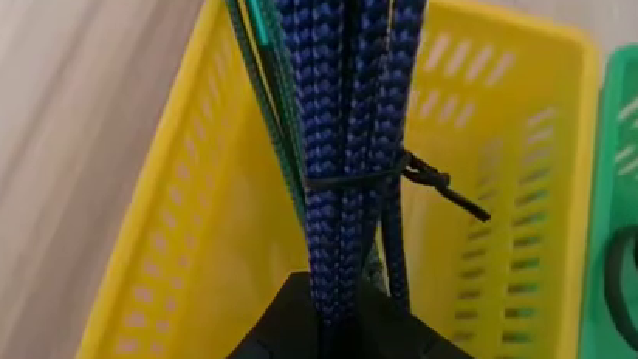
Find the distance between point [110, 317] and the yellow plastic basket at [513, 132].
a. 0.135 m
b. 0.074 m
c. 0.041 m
a
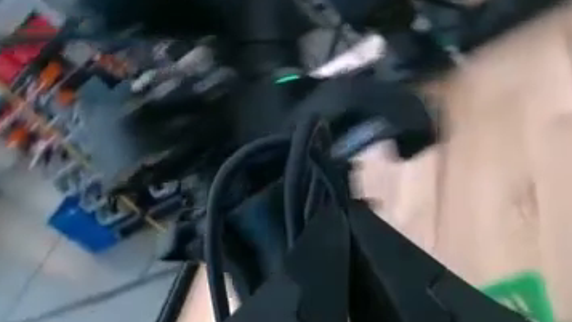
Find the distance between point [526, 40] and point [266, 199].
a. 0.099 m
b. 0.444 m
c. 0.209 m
b
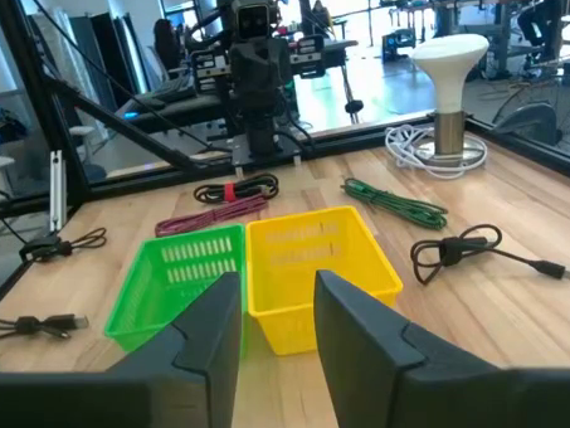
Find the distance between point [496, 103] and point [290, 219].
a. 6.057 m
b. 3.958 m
b
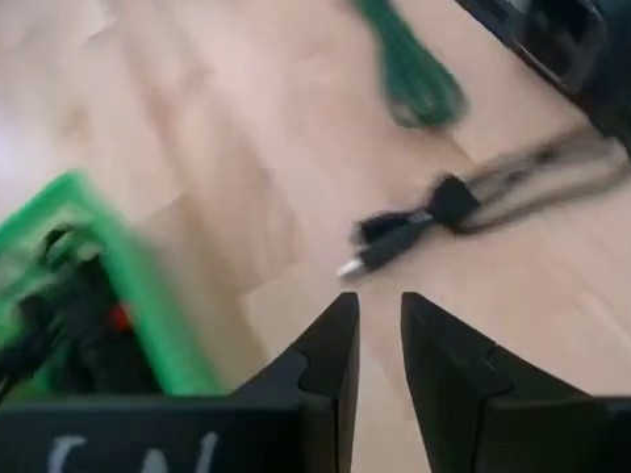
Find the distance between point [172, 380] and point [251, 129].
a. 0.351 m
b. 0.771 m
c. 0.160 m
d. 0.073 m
c
